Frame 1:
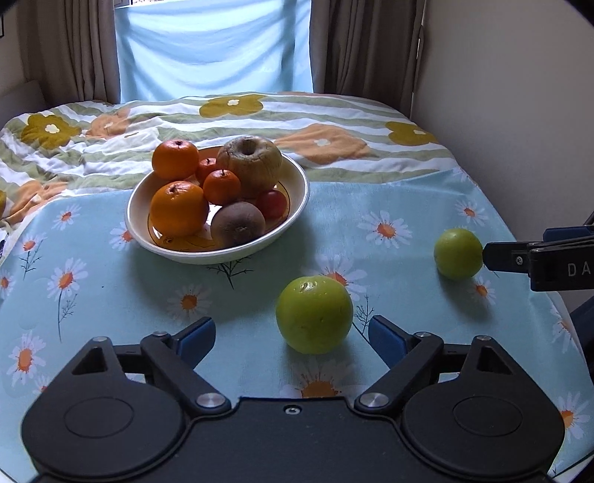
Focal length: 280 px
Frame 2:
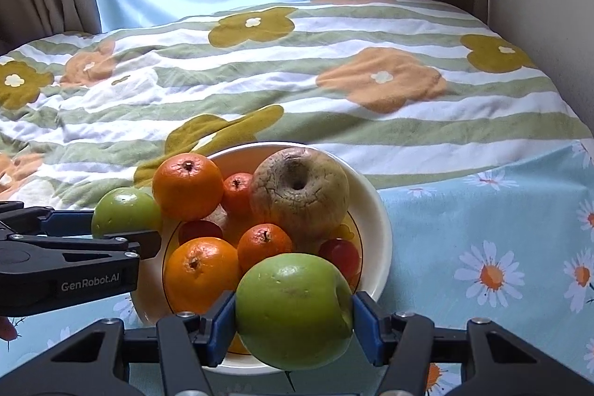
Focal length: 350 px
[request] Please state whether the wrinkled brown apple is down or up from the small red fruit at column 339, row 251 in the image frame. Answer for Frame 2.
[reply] Up
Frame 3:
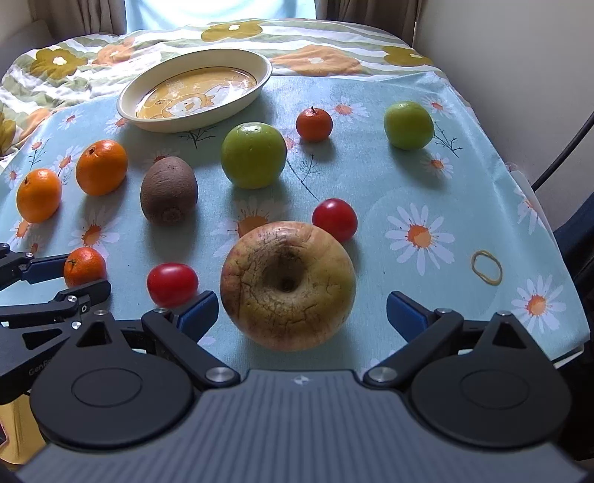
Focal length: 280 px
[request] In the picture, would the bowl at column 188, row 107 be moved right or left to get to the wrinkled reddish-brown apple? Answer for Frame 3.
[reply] Right
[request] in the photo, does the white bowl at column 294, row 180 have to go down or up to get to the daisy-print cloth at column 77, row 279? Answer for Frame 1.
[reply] Down
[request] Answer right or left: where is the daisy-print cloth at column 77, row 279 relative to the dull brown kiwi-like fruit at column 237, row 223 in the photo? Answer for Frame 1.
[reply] Left
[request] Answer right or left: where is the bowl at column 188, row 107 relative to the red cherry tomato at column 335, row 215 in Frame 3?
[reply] Left
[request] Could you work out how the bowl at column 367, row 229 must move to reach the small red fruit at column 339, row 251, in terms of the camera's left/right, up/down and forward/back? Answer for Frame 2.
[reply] 0.024 metres to the left, 0.015 metres down, 0.016 metres back
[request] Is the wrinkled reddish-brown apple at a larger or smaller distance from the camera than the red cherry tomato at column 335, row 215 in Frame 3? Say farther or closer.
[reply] Closer
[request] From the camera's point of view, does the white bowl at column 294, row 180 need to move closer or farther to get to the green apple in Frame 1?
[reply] Closer
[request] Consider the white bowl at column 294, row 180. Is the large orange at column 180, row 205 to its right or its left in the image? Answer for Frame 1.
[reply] Left
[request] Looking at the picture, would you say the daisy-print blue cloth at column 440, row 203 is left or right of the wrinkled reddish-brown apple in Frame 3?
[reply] Right
